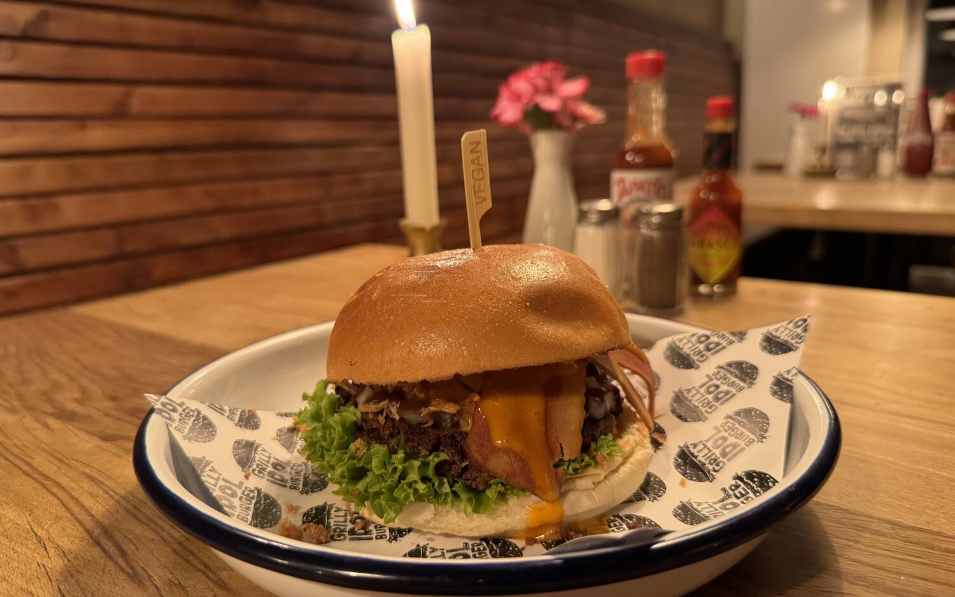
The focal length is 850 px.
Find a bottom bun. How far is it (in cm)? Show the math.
Pixel: (574, 495)
Opposite edges: (365, 515), (649, 463)
Apparent size = sqrt((649 - 365)^2 + (515 - 463)^2) = 289 px
Actual size: about 9.6 cm
Distance = focal length * actual size / apparent size = 850 * 9.6 / 289 = 28.2 cm
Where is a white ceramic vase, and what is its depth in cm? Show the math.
Pixel: (551, 191)
Opposite edges: (551, 246), (552, 131)
Apparent size = sqrt((552 - 551)^2 + (246 - 131)^2) = 115 px
Actual size: about 7.9 cm
Distance = focal length * actual size / apparent size = 850 * 7.9 / 115 = 58.4 cm
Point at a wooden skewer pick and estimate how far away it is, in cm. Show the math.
Pixel: (475, 181)
Opposite edges: (475, 131), (477, 250)
Apparent size = sqrt((477 - 475)^2 + (250 - 131)^2) = 119 px
Actual size: about 4.3 cm
Distance = focal length * actual size / apparent size = 850 * 4.3 / 119 = 30.7 cm
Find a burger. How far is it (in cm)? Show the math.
Pixel: (481, 394)
Opposite edges: (298, 413), (650, 385)
Apparent size = sqrt((650 - 298)^2 + (413 - 385)^2) = 353 px
Actual size: about 12.1 cm
Distance = focal length * actual size / apparent size = 850 * 12.1 / 353 = 29.1 cm
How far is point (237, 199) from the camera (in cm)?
80.9
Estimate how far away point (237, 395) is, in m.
0.357
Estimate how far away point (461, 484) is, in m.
0.284
